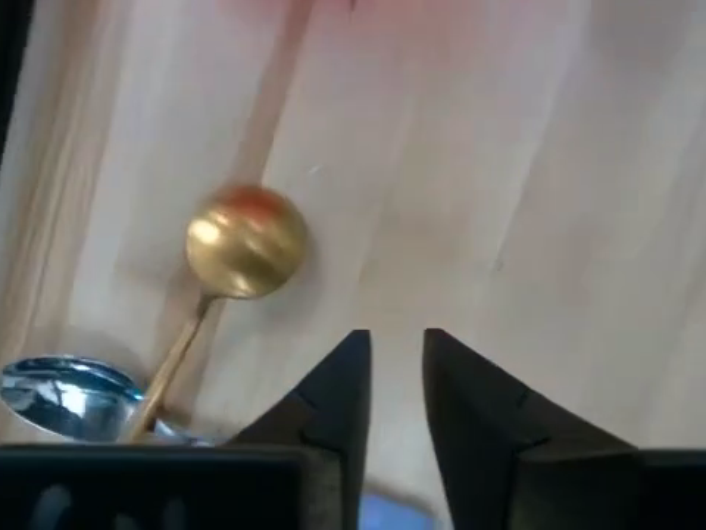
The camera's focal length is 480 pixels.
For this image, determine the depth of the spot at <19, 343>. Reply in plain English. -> The spot at <19, 343> lies at roughly 18.2 centimetres from the camera.
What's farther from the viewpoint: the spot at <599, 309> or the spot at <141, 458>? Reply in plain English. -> Comparing the spot at <141, 458> and the spot at <599, 309>, the more distant object is the spot at <599, 309>.
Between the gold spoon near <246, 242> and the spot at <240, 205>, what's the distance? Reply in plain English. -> The distance from the gold spoon near <246, 242> to the spot at <240, 205> is 1.3 centimetres.
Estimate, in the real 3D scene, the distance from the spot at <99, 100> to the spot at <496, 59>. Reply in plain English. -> The Euclidean distance from the spot at <99, 100> to the spot at <496, 59> measures 13.7 centimetres.
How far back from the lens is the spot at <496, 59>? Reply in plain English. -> The spot at <496, 59> has a depth from the camera of 15.4 centimetres.
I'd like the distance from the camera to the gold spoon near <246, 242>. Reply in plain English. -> The z-distance from the camera to the gold spoon near <246, 242> is 16.2 centimetres.
